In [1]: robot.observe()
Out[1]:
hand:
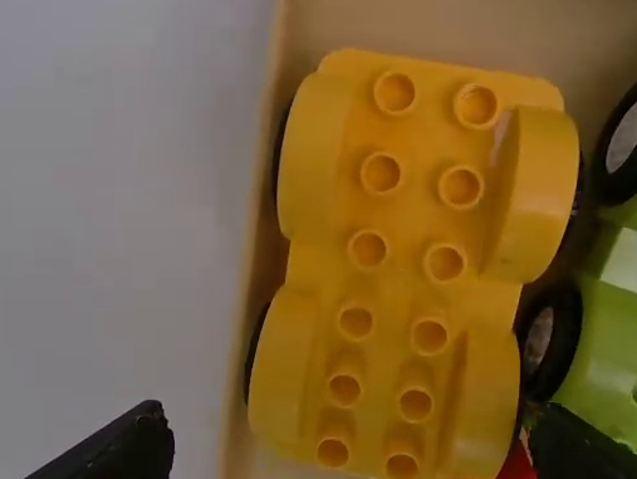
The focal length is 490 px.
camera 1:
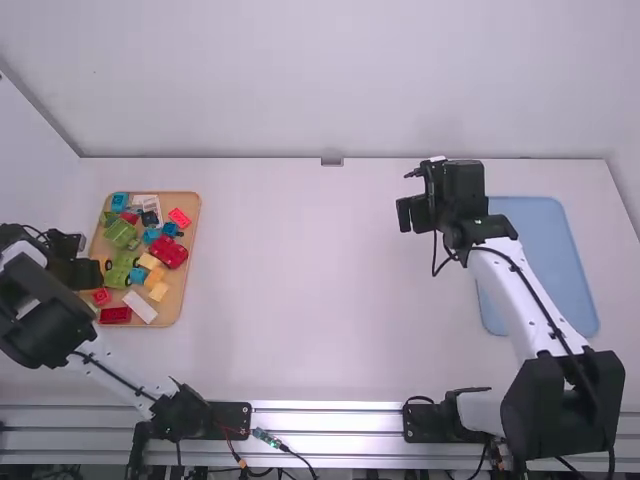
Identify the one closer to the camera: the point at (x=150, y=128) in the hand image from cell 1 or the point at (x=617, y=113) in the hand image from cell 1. Should be the point at (x=617, y=113) in the hand image from cell 1.
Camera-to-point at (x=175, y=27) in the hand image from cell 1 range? Roughly 5.1 in.
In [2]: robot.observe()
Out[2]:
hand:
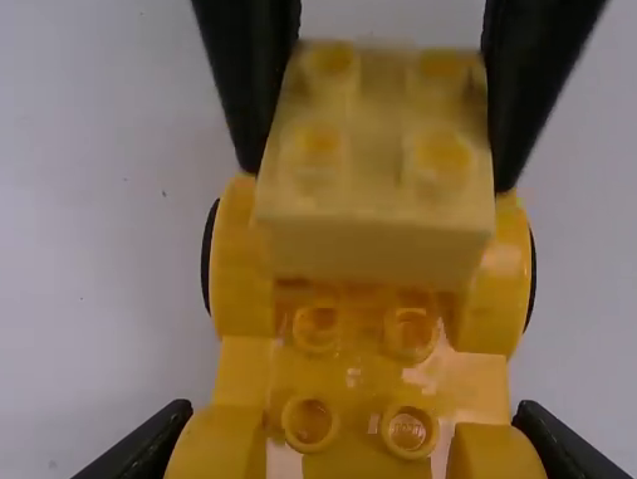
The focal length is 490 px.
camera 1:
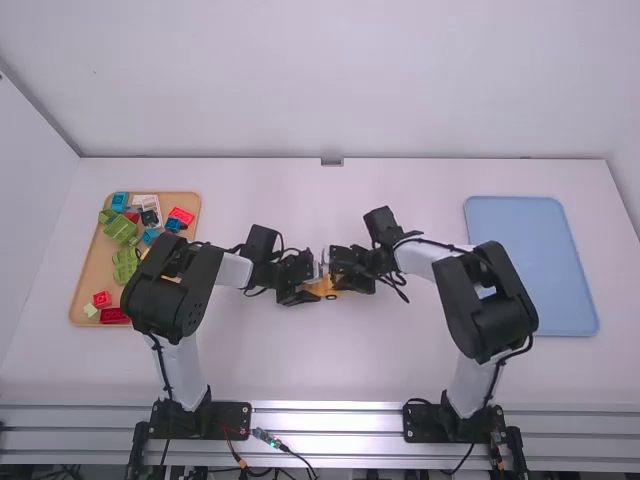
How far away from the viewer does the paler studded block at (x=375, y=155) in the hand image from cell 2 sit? Estimated at 2.8 in.
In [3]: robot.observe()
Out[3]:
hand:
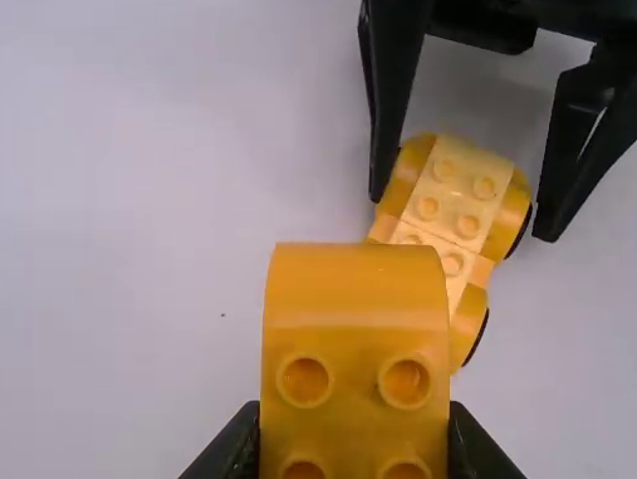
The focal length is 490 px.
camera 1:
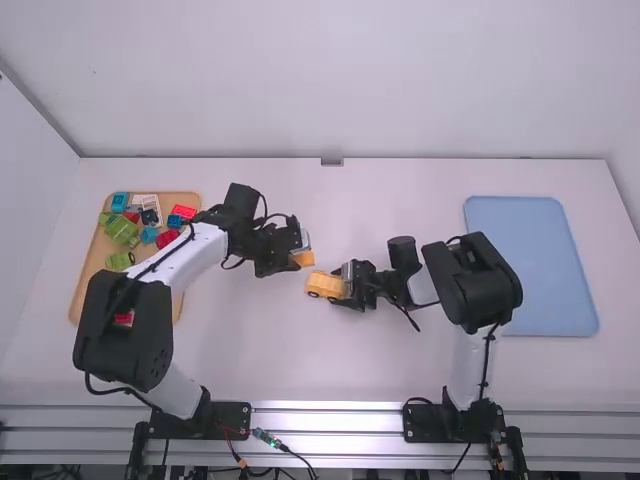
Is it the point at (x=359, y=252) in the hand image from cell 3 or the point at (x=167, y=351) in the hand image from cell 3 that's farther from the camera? The more distant is the point at (x=167, y=351) in the hand image from cell 3.
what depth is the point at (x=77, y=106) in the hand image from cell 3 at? Maybe 9.6 in.
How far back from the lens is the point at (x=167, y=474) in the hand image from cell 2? Roughly 2.7 in.
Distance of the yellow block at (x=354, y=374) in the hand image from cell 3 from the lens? I'd say 3.3 in.
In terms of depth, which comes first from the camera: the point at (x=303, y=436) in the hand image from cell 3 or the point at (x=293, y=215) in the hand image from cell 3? The point at (x=303, y=436) in the hand image from cell 3 sits closer.
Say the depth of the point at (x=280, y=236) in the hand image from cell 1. It's about 5.0 in away.
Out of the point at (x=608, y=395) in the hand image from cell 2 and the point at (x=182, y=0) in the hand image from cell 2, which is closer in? Closer: the point at (x=608, y=395) in the hand image from cell 2
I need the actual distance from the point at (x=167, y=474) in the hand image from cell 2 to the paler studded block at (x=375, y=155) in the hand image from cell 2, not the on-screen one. Straight line: 2.1 in.
